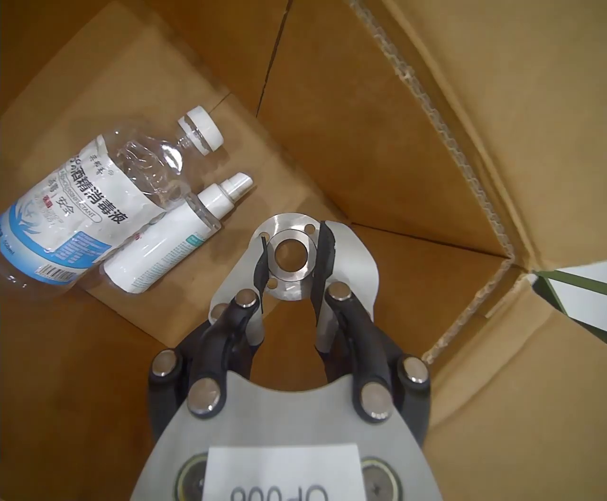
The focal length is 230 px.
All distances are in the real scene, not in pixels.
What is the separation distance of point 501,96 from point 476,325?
95 millimetres

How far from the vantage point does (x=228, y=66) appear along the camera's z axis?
0.165m

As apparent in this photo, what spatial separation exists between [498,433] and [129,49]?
0.335 meters

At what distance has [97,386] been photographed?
5.78 inches

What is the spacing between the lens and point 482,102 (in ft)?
0.232

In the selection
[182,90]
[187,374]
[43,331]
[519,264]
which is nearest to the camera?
[187,374]

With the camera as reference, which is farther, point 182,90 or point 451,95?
point 182,90

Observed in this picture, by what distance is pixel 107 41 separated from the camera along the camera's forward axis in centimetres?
16.9

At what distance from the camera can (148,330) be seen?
0.222 meters

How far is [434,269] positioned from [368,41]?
0.118 meters

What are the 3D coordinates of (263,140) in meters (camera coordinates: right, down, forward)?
(-0.028, -0.098, 0.214)

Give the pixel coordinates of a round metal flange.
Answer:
(287, 227)

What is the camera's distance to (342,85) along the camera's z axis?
0.099 meters

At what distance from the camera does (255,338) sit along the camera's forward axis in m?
0.086

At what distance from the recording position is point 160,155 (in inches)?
6.04

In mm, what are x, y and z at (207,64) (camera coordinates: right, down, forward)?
(-73, -155, 189)

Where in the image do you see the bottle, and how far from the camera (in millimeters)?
(95, 199), 136 millimeters

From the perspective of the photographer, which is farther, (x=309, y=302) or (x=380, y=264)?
(x=309, y=302)
